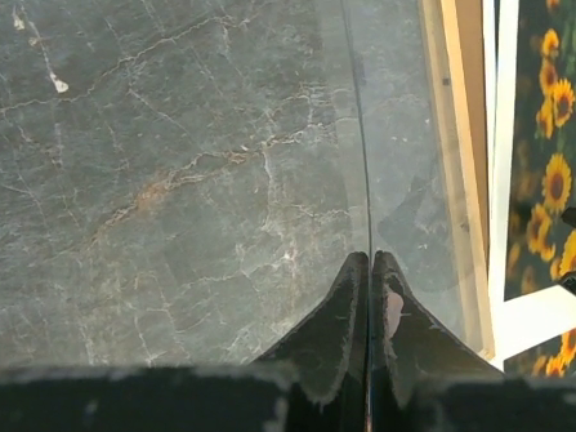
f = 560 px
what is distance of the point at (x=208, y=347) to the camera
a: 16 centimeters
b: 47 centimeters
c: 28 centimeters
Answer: c
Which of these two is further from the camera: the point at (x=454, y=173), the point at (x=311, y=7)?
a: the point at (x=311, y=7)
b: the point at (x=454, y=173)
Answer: b
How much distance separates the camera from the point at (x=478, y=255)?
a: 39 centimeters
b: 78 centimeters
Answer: a
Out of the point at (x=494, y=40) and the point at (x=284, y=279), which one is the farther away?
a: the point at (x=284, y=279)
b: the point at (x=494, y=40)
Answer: b
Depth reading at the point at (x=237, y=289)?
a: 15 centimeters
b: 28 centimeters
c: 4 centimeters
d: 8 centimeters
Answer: b
